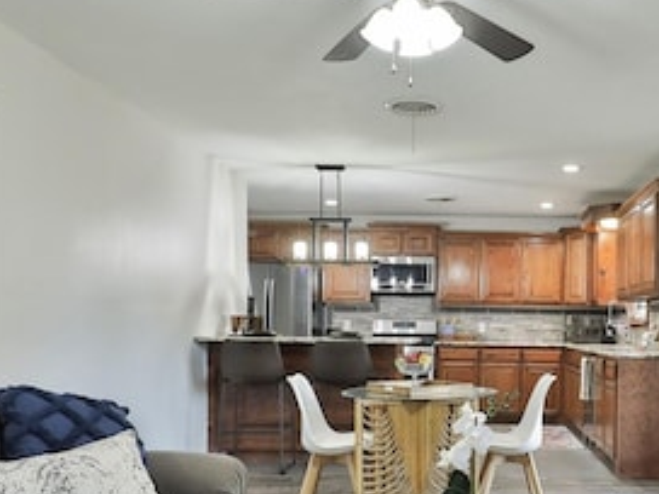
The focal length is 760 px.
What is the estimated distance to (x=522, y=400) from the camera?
804 cm

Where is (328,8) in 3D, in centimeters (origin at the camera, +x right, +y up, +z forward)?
(2, 94, 322)

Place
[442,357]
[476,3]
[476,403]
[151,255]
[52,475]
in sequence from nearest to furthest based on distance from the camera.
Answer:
[52,475]
[476,3]
[476,403]
[151,255]
[442,357]

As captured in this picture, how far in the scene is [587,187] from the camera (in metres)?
6.84

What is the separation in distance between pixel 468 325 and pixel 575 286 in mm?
1384

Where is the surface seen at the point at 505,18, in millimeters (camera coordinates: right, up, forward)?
(726, 928, 3131)

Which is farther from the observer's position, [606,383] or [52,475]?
[606,383]

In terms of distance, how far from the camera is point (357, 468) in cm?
416

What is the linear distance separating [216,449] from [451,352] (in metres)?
2.79

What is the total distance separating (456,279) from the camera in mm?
8667

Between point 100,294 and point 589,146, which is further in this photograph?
point 589,146

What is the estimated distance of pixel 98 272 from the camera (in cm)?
446

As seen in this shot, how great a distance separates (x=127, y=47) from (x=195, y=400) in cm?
299

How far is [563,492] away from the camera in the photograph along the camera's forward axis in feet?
15.4

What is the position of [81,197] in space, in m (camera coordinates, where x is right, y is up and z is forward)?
(-1.23, 0.23, 4.33)

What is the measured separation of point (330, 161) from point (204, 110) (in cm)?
149

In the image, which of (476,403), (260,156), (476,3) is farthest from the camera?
(260,156)

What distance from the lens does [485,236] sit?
340 inches

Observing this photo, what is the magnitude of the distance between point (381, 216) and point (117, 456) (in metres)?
6.58

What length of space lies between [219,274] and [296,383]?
2.34m

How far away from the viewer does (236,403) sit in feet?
21.2

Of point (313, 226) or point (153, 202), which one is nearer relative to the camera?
point (153, 202)

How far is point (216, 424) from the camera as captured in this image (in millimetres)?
6468
